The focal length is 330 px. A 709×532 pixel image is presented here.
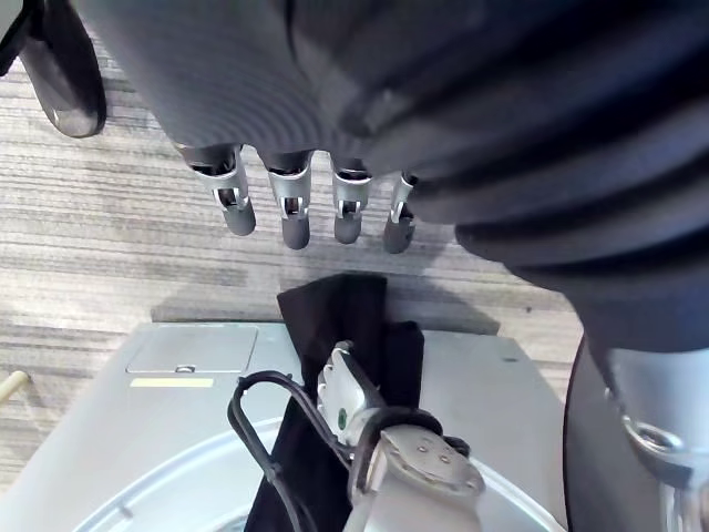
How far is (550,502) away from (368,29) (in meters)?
0.366

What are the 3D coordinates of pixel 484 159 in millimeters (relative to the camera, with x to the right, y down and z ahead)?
(20, -19, 54)

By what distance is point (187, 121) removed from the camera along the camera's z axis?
74 millimetres

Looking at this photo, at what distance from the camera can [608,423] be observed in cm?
23.8

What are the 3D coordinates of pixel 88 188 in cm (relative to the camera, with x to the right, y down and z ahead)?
(-44.0, -14.1, 53.9)

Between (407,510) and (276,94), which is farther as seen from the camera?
(407,510)

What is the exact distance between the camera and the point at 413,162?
0.061 meters

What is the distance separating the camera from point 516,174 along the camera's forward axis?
0.053 metres

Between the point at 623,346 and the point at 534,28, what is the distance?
0.057m

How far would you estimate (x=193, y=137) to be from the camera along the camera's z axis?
80 mm

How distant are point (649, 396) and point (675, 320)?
0.96 inches

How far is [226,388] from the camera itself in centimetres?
36.7

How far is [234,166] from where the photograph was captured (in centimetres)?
12.0

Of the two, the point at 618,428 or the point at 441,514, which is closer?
the point at 441,514

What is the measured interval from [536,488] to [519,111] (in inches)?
13.82

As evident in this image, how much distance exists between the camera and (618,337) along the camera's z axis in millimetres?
63

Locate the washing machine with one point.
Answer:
(166,410)

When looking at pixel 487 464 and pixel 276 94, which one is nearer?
pixel 276 94
